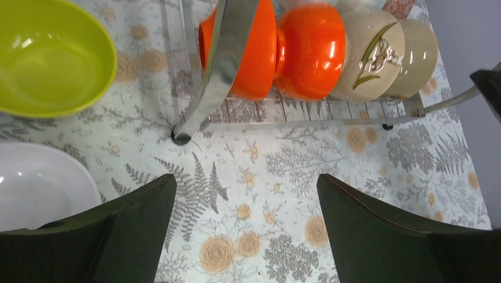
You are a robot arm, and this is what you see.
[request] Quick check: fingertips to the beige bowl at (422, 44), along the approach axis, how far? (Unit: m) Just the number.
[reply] 0.212
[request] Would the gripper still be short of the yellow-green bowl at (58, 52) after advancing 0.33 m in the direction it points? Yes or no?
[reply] No
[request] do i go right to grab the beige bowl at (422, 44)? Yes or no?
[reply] Yes
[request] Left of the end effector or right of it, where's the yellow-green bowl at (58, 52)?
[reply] left
